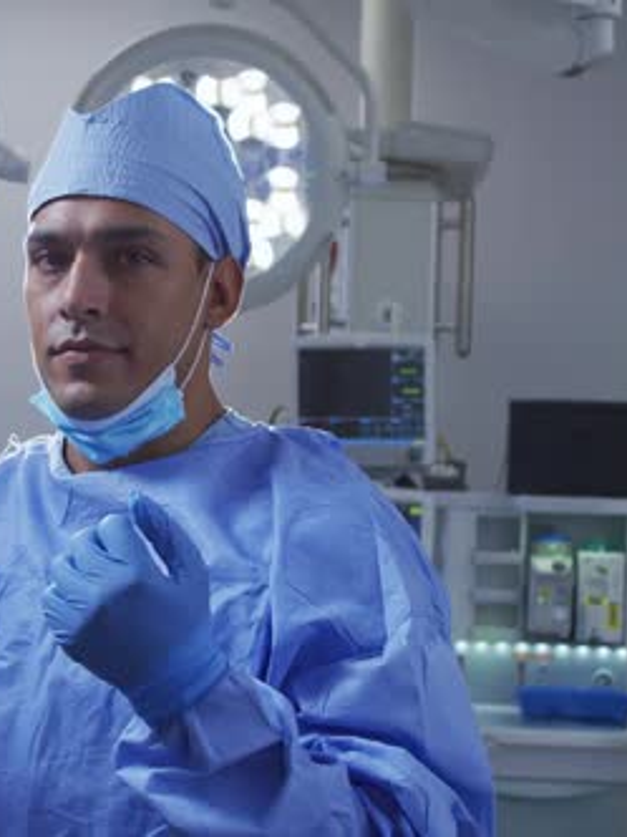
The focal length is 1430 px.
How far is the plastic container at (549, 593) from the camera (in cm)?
304.3
